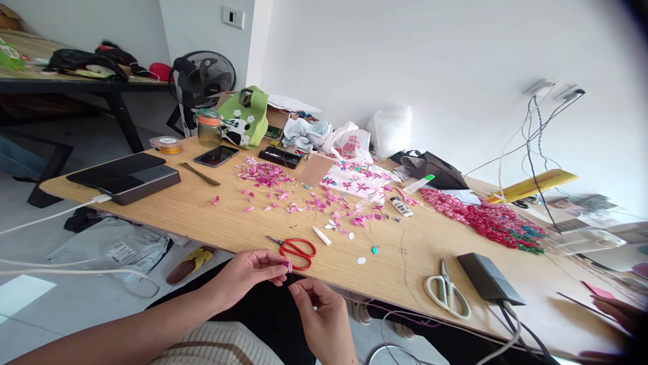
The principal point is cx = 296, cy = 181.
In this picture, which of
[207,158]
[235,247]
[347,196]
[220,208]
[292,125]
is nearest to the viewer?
[235,247]

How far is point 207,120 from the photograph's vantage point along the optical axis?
52.6 centimetres

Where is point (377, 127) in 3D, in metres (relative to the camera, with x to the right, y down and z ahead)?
(0.537, -0.475, 1.048)

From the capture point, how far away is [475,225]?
659 millimetres

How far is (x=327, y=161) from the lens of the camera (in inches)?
19.15

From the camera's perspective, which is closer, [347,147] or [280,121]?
[280,121]

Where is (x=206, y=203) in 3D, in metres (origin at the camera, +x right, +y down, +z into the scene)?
(-0.219, 0.071, 0.390)

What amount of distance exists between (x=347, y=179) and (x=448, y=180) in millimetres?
615

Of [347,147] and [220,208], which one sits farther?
[347,147]

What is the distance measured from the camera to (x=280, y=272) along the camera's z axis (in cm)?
25.0

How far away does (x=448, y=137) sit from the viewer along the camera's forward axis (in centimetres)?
129.4

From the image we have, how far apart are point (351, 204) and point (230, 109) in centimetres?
65.0

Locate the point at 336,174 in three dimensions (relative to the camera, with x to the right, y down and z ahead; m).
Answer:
(0.159, -0.037, 0.615)

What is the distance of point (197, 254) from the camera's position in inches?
33.68

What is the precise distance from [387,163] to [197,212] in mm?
1087

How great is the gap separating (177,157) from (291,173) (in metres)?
0.37

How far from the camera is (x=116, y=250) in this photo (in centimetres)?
83.1

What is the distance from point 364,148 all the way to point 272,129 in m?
0.46

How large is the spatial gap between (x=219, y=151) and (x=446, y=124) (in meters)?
1.71

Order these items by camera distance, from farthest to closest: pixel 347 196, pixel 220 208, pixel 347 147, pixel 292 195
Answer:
pixel 347 147
pixel 347 196
pixel 292 195
pixel 220 208

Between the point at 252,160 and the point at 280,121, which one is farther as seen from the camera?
the point at 280,121

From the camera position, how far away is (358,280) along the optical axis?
0.33 meters

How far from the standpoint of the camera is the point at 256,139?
64.4 cm
